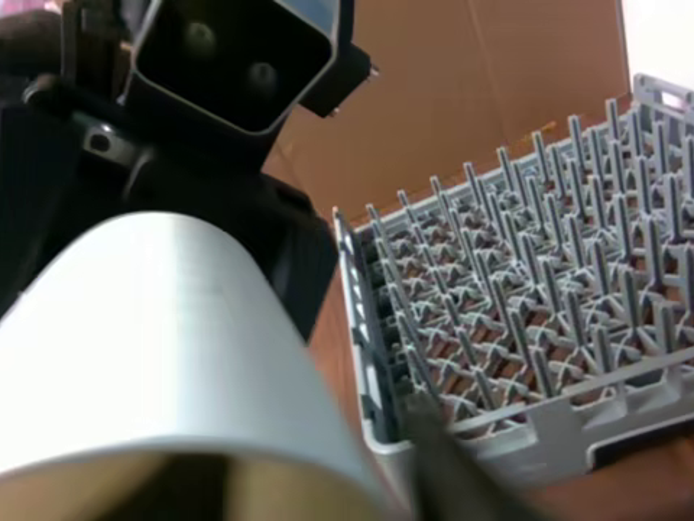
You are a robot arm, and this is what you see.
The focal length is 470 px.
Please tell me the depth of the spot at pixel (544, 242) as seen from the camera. 63.9 cm
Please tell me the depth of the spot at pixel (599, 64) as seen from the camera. 82.4 cm
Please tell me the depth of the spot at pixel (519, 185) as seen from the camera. 71.8 cm
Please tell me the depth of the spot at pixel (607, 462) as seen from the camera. 41.4 cm
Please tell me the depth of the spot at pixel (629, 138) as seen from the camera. 67.3 cm
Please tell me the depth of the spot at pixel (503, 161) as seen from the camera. 72.8 cm
